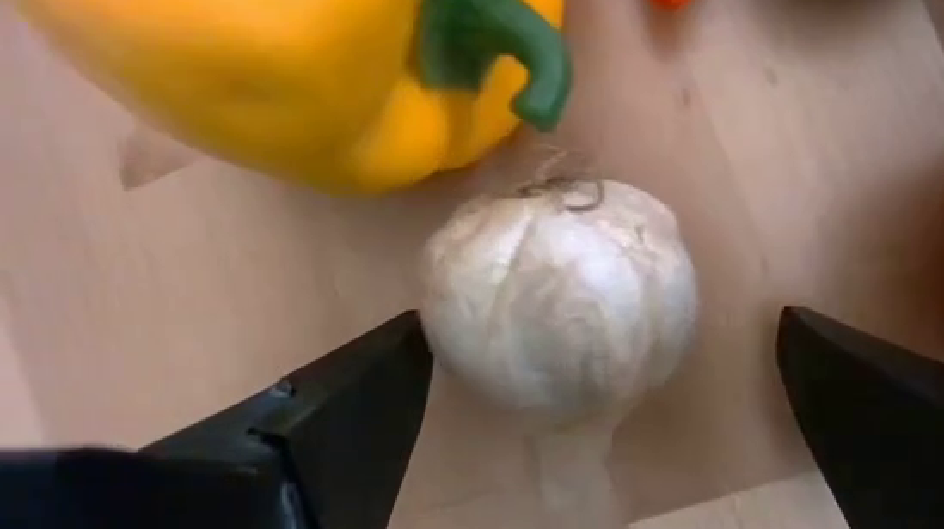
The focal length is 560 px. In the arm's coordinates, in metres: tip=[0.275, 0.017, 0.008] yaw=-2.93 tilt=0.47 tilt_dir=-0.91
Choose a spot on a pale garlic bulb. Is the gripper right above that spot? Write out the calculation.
Pale garlic bulb: at (559, 297)
Where the gripper would land: (607, 344)
Error right in the picture ≈ -0.004 m
Error up in the picture ≈ 0.009 m
Picture right, in the arm's axes = (cos(yaw), sin(yaw)) = (cos(-2.93), sin(-2.93)) = (-0.978, -0.210)
Picture up, in the arm's axes = (-sin(yaw), cos(yaw)) = (0.210, -0.978)
Move = error right × picture right + error up × picture up = -0.004 × (-0.978, -0.210) + 0.009 × (0.210, -0.978) = (0.006, -0.008) m
Goal = tip + move = (0.275, 0.017) + (0.006, -0.008) = (0.281, 0.009) m
Length of the move = √(0.006² + (-0.008)²) = 0.010 m
Lined up (within 0.02 m)? 0.010 < 0.02, so yes
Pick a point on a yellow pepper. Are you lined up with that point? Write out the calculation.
Yellow pepper: at (275, 43)
Where the gripper would land: (607, 344)
Error right in the picture ≈ -0.034 m
Error up in the picture ≈ 0.040 m
Picture right, in the arm's axes = (cos(yaw), sin(yaw)) = (cos(-2.93), sin(-2.93)) = (-0.978, -0.210)
Picture up, in the arm's axes = (-sin(yaw), cos(yaw)) = (0.210, -0.978)
Move = error right × picture right + error up × picture up = -0.034 × (-0.978, -0.210) + 0.040 × (0.210, -0.978) = (0.042, -0.032) m
Goal = tip + move = (0.275, 0.017) + (0.042, -0.032) = (0.317, -0.015) m
Length of the move = √(0.042² + (-0.032)²) = 0.053 m
Lined up (within 0.02 m)? 0.053 ≥ 0.02, so no
